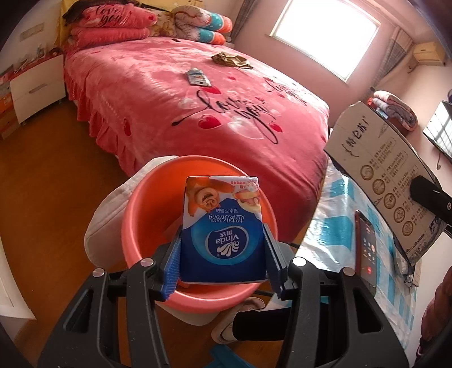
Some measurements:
With the camera looking straight north, which compass direction, east or west, leads from the blue tissue pack at (222, 247) toward the phone at (366, 243)?
east
Pulled directly away from the camera, would the blue tissue pack at (222, 247) lead the way ahead of the phone at (366, 243)?
no
Is it false that the phone at (366, 243) sits right of the photo's centre?
no
Moving straight from the camera at a steady speed, which of the blue tissue pack at (222, 247) or the phone at (366, 243) would be reached later?
the phone
